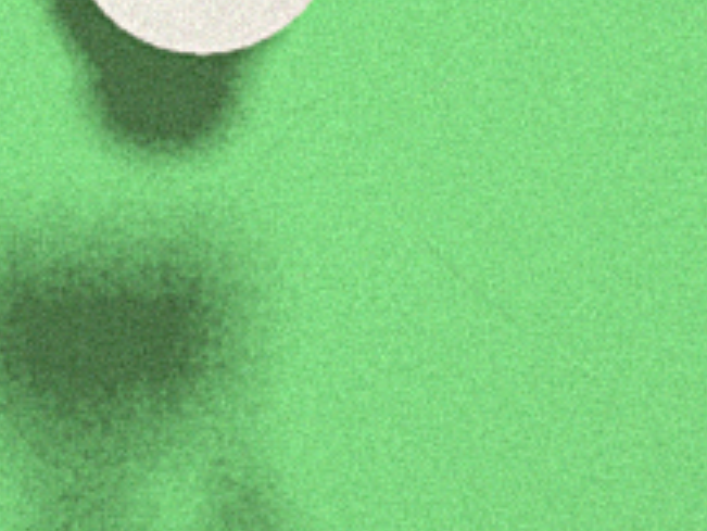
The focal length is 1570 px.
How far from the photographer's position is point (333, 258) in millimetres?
332

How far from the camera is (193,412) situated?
1.147 feet

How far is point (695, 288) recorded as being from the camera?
34.7 cm

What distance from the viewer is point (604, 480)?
375 mm
